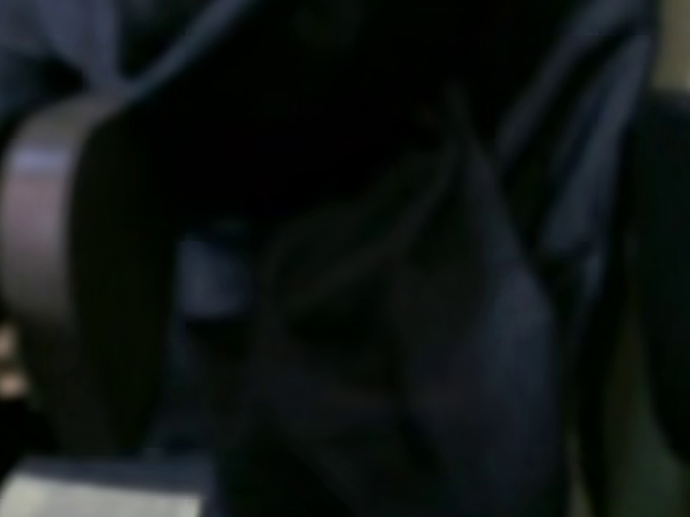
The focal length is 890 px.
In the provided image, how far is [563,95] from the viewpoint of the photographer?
10.8cm

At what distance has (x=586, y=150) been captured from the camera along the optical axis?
0.107 meters

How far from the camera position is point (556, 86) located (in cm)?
10.8

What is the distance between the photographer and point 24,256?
76mm
